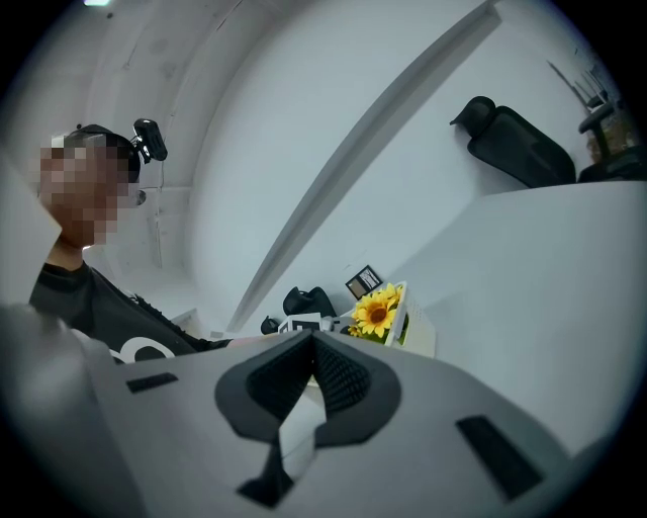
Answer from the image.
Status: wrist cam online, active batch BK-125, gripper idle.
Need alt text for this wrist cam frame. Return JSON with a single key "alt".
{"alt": "Fisheye view past a dark gripper in a white room, with yellow flowers, black office chairs and a person with a blurred face"}
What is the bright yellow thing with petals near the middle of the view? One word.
Sunflower
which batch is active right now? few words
Batch BK-125
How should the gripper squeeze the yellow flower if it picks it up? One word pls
Gently
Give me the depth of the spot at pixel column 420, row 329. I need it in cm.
23.8
